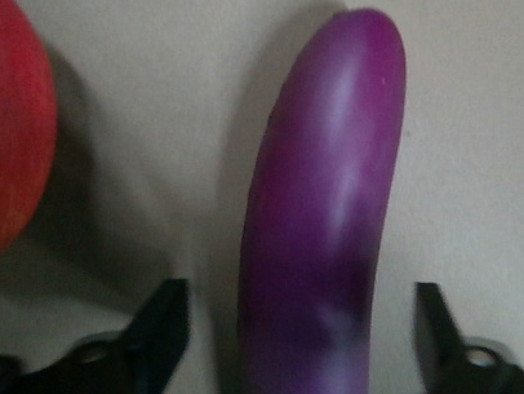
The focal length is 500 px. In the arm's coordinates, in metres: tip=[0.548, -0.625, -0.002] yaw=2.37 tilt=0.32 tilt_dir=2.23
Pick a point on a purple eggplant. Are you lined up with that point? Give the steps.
Purple eggplant: at (319, 194)
Spot straight below the gripper: (301, 321)
Gap right in the picture: about -0.003 m
Gap up in the picture: about 0.052 m
Picture right, in the arm's axes = (cos(yaw), sin(yaw)) = (cos(2.37), sin(2.37)) = (-0.717, 0.697)
Picture up, in the arm's axes = (-sin(yaw), cos(yaw)) = (-0.697, -0.717)
Move = gap right * picture right + gap up * picture up = -0.003 * (-0.717, 0.697) + 0.052 * (-0.697, -0.717) = (-0.034, -0.039) m
New position = tip + move = (0.548, -0.625) + (-0.034, -0.039) = (0.514, -0.664) m
Length of the move = sqrt((-0.034)^2 + (-0.039)^2) = 0.052 m
Lined up (within 0.02 m)? 0.052 >= 0.02, so no
